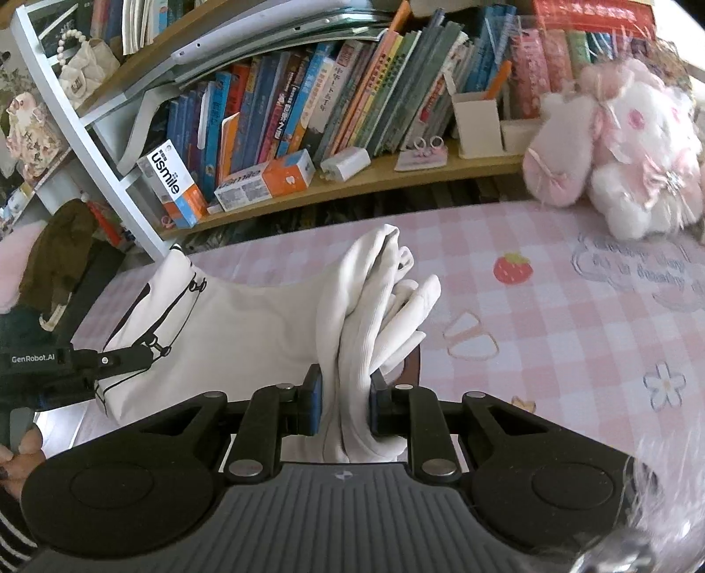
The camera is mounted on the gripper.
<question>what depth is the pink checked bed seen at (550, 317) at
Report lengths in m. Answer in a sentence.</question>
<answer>The pink checked bed seen at (550, 317) sits about 0.227 metres away.</answer>
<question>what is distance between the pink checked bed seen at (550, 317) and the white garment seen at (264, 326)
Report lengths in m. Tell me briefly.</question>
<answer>Just about 0.216 metres.</answer>
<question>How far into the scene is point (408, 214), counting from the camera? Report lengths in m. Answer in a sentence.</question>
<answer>I'd say 0.379 metres.</answer>
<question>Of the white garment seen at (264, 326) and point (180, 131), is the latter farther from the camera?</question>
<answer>yes</answer>
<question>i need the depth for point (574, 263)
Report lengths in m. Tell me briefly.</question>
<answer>Around 0.249 metres.</answer>
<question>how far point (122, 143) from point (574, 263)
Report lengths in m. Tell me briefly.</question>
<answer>0.714 metres or so.</answer>
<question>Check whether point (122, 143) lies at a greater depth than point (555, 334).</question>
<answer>yes</answer>
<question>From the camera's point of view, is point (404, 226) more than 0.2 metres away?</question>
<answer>yes</answer>
